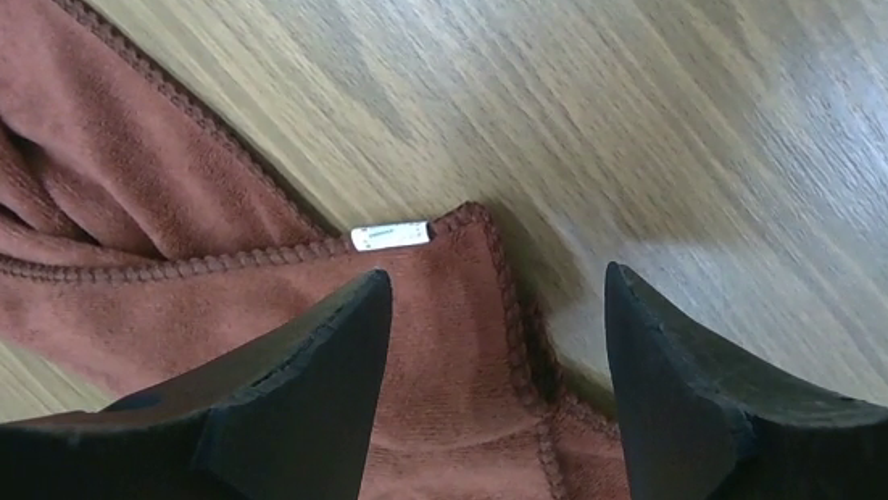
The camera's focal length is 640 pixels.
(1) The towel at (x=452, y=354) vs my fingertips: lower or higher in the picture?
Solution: The towel at (x=452, y=354) is lower in the picture.
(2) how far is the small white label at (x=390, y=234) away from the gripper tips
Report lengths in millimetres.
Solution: The gap is 41 millimetres.
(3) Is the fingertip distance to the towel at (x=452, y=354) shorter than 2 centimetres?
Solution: Nope.
